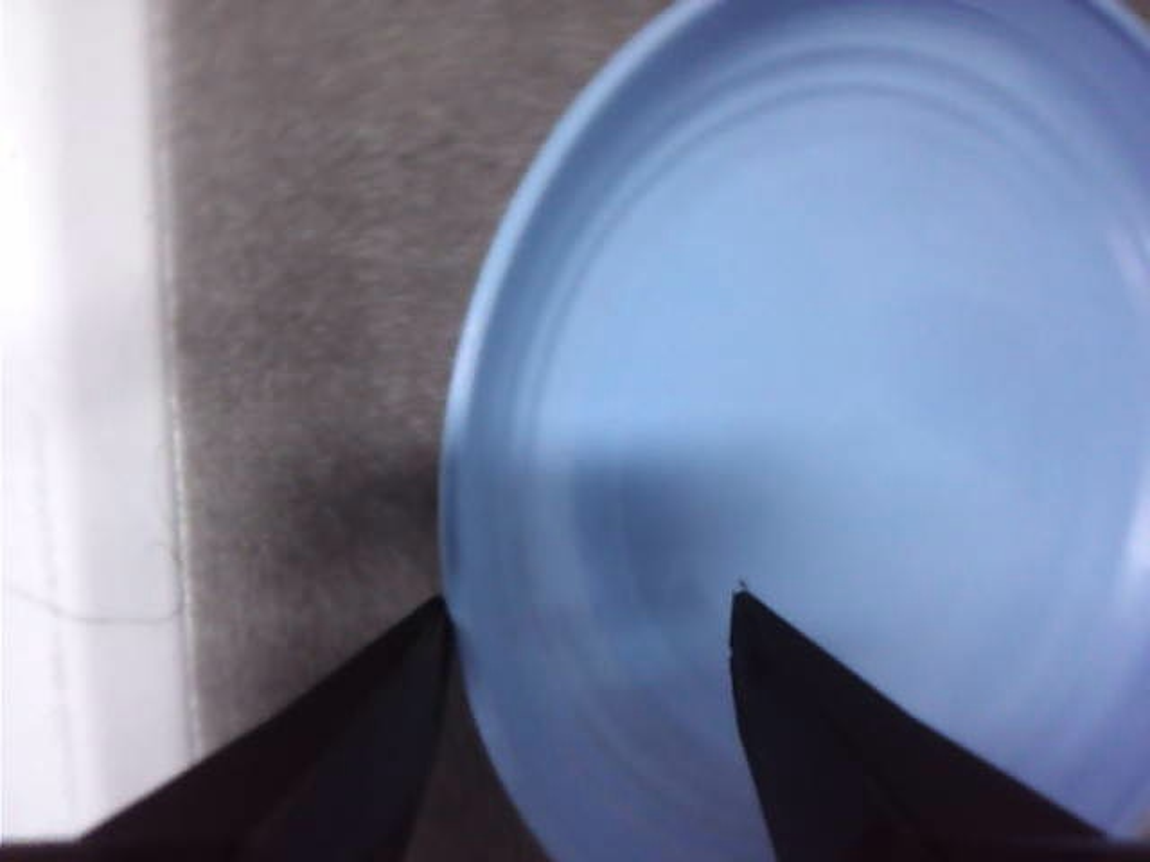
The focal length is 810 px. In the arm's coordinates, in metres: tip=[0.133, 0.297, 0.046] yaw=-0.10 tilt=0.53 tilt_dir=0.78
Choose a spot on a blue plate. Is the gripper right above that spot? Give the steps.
Blue plate: at (809, 333)
Going straight down, the gripper lands at: (560, 602)
Gap right in the picture ≈ 0.049 m
Gap up in the picture ≈ 0.050 m
Picture right, in the arm's axes = (cos(yaw), sin(yaw)) = (cos(-0.10), sin(-0.10)) = (0.995, -0.100)
Picture up, in the arm's axes = (-sin(yaw), cos(yaw)) = (0.100, 0.995)
Move = gap right * picture right + gap up * picture up = 0.049 * (0.995, -0.100) + 0.050 * (0.100, 0.995) = (0.054, 0.045) m
New position = tip + move = (0.133, 0.297) + (0.054, 0.045) = (0.187, 0.342) m
Distance to move = sqrt(0.054^2 + 0.045^2) = 0.070 m
Lined up (within 0.02 m)? 0.070 >= 0.02, so no
